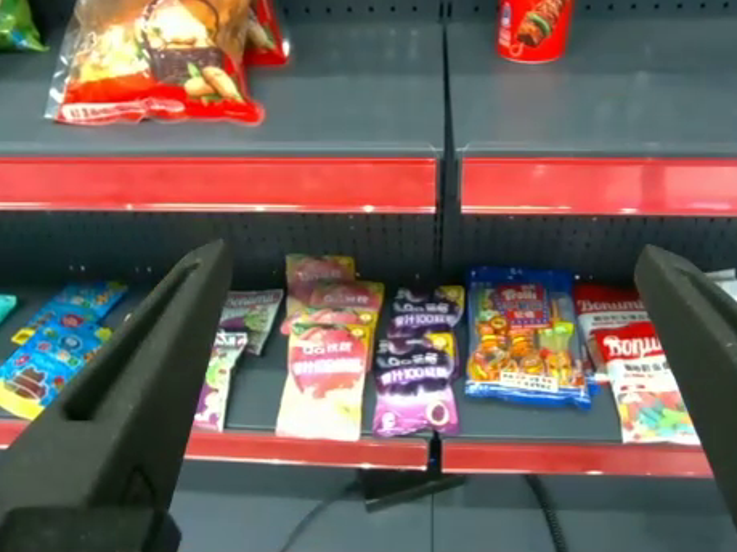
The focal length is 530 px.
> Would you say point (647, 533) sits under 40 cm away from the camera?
No
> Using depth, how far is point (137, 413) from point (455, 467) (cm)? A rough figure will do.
About 61 cm apart.
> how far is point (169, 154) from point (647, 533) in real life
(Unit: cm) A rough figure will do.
Close to 94 cm.
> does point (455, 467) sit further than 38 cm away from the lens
Yes
